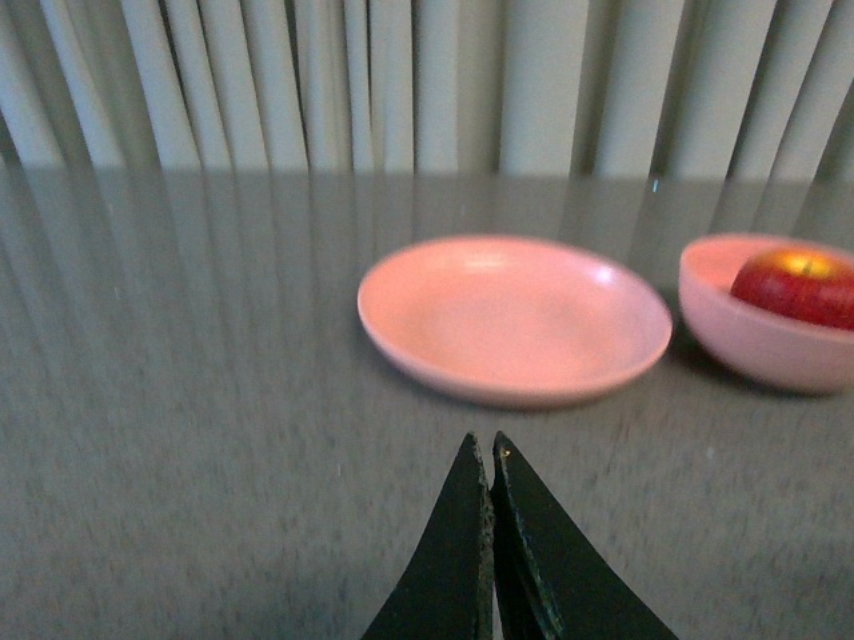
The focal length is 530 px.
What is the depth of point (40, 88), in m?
0.662
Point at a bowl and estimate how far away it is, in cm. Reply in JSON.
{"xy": [790, 354], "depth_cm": 27.1}
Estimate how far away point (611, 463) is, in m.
0.254
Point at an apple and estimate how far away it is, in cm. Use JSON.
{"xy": [798, 283], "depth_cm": 30.3}
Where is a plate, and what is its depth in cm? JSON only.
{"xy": [505, 320], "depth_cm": 36.3}
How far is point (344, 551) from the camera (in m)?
0.210
